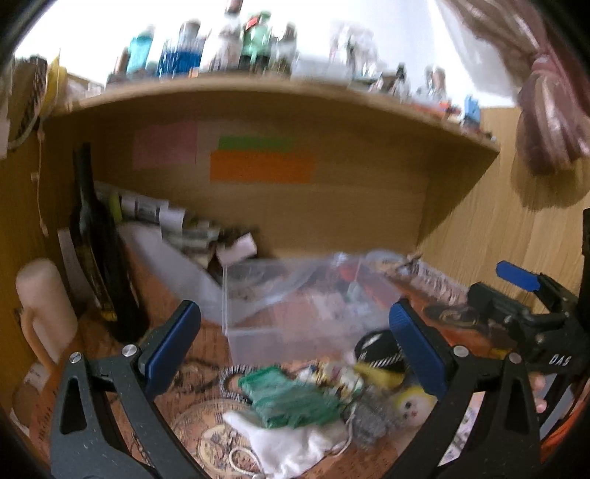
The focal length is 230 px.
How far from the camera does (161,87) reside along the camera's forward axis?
16.7cm

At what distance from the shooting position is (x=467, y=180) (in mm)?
370

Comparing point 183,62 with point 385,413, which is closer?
point 385,413

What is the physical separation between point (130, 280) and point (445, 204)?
632 mm

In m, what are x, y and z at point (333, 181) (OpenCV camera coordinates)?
(0.081, -0.120, 0.460)

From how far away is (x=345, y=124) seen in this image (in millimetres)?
391

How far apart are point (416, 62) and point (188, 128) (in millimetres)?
581

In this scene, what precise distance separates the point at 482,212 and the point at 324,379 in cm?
41.8

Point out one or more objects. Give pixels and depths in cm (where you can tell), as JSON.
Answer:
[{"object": "grey pouch", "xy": [369, 420], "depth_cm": 15.8}, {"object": "clear plastic box", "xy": [295, 306]}, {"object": "cluttered shelf", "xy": [258, 88], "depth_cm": 19.5}, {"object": "yellow doll", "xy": [409, 404], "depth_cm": 19.0}, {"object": "white cloth", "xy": [291, 442]}, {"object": "cream mug", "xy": [44, 310]}]

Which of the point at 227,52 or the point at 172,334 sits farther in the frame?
the point at 227,52

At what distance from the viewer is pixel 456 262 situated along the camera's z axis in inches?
16.17

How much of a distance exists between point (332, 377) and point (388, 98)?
1.091ft

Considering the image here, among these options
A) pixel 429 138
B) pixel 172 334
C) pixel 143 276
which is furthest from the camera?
pixel 429 138

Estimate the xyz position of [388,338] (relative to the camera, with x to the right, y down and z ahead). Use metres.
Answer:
(0.098, 0.104, 0.207)

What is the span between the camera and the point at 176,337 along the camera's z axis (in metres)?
0.077

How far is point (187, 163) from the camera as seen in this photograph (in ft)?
1.278

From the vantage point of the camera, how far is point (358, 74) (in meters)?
0.345

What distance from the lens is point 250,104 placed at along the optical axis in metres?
0.267
